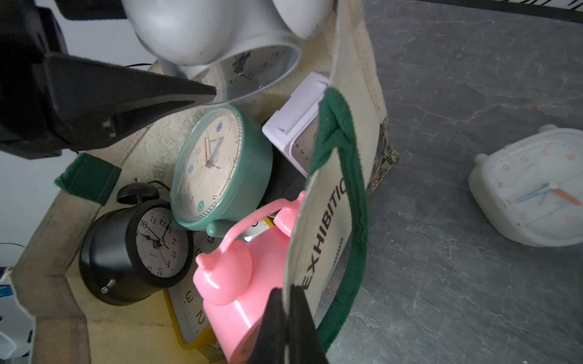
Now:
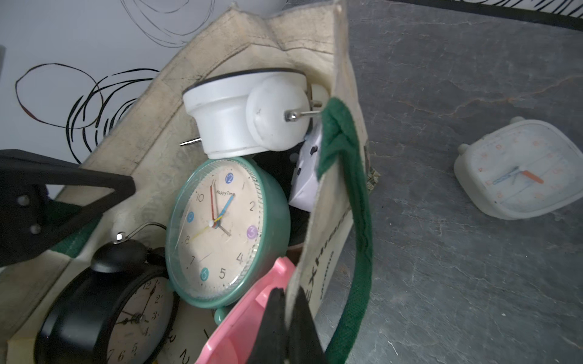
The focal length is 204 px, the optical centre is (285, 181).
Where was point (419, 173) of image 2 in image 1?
[427, 185]
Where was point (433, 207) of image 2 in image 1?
[442, 225]
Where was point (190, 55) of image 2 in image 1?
hidden
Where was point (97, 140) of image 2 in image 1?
hidden
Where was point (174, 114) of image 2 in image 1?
hidden
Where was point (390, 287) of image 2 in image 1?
[388, 313]
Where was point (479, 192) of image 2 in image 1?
[499, 211]
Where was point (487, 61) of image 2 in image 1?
[512, 63]
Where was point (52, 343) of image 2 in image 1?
moved
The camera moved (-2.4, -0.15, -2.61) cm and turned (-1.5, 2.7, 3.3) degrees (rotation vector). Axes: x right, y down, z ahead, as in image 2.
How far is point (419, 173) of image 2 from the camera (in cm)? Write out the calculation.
Match in image 1: (427, 185)
Lens distortion: small
Corrected for the turn = (427, 185) rotated by (1.5, -2.7, -3.3) degrees = (413, 172)
Shift in x = 413 - 419 = -6 px, too small to triangulate
Estimated depth ≈ 29.6 cm
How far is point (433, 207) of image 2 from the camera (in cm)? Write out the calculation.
Match in image 1: (442, 225)
Lens distortion: small
Corrected for the turn = (442, 225) rotated by (1.5, -2.7, -3.3) degrees = (429, 210)
Shift in x = 429 - 433 = -4 px, too small to triangulate
Estimated depth ≈ 27.7 cm
